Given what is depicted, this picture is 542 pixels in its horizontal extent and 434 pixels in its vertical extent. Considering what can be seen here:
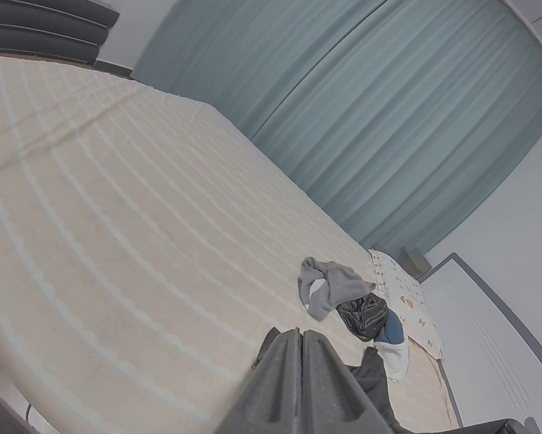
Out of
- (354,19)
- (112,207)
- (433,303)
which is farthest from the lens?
(354,19)

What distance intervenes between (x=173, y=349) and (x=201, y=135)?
2.848 feet

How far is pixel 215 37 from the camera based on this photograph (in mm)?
1613

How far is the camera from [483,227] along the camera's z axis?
1.136m

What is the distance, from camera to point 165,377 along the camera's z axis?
0.807ft

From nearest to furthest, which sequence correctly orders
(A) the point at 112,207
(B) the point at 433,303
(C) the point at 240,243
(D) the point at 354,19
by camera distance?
(A) the point at 112,207
(C) the point at 240,243
(B) the point at 433,303
(D) the point at 354,19

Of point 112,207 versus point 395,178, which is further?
point 395,178

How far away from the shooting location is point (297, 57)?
146.6cm

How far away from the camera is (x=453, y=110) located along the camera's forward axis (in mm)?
1215

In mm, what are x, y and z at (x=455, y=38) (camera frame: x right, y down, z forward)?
(1342, -1398, 1040)

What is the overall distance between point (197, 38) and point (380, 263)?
237.7 centimetres

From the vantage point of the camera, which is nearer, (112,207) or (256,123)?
(112,207)

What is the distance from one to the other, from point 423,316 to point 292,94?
1.675 metres

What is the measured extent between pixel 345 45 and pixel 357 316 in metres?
1.759

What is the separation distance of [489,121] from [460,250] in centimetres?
105.8

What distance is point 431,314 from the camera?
1.030 m

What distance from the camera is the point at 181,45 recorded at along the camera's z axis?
1.726 meters

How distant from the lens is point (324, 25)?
133.8 cm

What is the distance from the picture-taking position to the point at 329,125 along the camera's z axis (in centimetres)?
153.8

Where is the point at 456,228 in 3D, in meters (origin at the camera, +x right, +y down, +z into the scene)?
(1.496, 0.086, 1.424)

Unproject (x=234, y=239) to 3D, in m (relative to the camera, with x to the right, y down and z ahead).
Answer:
(-0.094, 0.057, 0.577)

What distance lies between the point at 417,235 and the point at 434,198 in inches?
12.95
